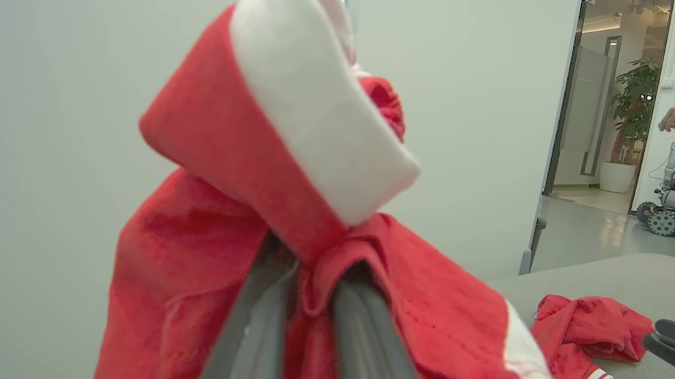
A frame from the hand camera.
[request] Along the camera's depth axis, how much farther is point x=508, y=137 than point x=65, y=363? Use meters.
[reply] The gap is 0.619 m.
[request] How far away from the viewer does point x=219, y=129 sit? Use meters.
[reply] Roughly 0.062 m.
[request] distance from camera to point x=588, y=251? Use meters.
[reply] It's about 2.470 m away.
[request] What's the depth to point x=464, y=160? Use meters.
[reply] That's 1.197 m.
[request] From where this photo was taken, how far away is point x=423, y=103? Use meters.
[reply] Its depth is about 1.058 m.
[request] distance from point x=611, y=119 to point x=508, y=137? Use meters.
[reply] Somewhere around 4.360 m.
